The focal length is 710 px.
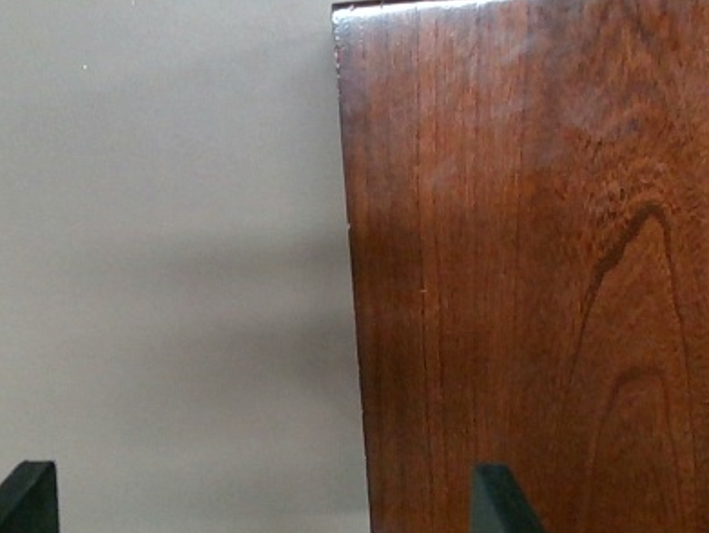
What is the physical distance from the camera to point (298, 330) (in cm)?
60.3

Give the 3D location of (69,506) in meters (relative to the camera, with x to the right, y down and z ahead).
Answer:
(-0.260, 0.219, 0.640)

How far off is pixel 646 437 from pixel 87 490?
1.565 feet

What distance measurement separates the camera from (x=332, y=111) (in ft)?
1.821

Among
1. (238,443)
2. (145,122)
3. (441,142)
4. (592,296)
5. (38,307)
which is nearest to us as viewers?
(441,142)

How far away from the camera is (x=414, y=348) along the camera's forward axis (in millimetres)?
386

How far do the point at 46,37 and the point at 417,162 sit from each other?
35.0cm

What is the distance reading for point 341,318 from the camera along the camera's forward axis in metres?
0.601

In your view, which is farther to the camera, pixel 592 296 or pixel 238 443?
pixel 238 443

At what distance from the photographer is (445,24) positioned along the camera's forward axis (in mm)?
341

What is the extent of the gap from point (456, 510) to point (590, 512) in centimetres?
7.6

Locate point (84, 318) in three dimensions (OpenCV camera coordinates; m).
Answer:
(-0.232, 0.044, 0.594)

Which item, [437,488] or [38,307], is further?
[38,307]

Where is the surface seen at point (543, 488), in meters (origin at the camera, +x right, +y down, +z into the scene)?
(0.105, 0.124, 0.412)

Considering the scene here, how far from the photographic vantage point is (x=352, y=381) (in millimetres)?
617

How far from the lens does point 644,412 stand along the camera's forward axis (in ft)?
1.319

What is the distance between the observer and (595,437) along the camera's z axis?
0.405 meters

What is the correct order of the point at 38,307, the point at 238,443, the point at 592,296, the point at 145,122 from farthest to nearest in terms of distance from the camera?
the point at 238,443
the point at 38,307
the point at 145,122
the point at 592,296

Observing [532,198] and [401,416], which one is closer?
[532,198]

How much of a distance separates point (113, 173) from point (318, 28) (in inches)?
8.02

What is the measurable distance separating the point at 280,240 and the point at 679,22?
0.338 m

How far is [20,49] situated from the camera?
0.532 meters
